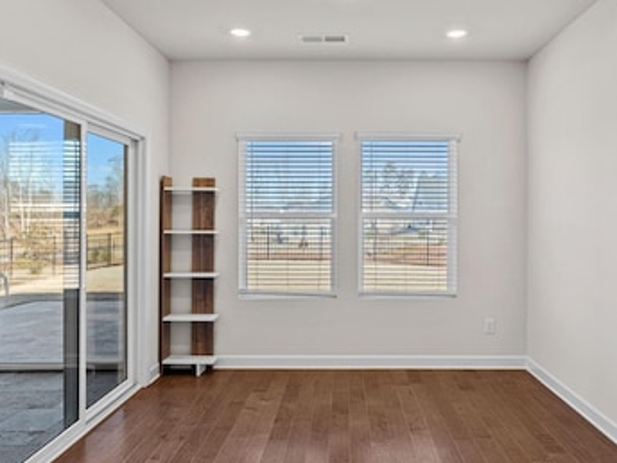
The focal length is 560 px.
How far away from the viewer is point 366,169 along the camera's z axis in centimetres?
503

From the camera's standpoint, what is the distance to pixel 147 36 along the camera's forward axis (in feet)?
14.6

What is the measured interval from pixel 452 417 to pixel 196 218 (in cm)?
272

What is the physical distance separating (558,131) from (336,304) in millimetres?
2378

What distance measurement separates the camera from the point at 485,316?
4999 millimetres

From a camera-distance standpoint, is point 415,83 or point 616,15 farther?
point 415,83

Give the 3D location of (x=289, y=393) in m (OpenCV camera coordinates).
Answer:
(-0.13, 1.25, 4.41)

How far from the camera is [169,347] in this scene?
203 inches

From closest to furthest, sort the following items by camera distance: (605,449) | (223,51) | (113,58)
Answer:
(605,449), (113,58), (223,51)

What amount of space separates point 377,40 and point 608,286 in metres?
2.49

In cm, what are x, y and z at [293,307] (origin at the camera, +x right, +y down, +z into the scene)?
(-12, 68, 511)

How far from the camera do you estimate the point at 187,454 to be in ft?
10.9

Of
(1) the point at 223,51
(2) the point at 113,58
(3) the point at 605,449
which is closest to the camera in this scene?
(3) the point at 605,449

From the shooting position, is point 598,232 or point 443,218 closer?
point 598,232

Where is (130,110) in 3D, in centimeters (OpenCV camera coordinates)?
(-131, -90, 423)

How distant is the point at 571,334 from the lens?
13.2 ft

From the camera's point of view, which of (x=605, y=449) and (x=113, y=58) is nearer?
(x=605, y=449)

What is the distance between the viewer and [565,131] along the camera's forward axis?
4082 millimetres

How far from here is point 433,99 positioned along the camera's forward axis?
4963 millimetres

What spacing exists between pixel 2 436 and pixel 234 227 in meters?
2.52

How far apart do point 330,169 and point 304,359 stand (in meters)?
1.73

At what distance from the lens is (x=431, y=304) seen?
198 inches

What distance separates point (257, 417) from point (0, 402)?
5.12 feet
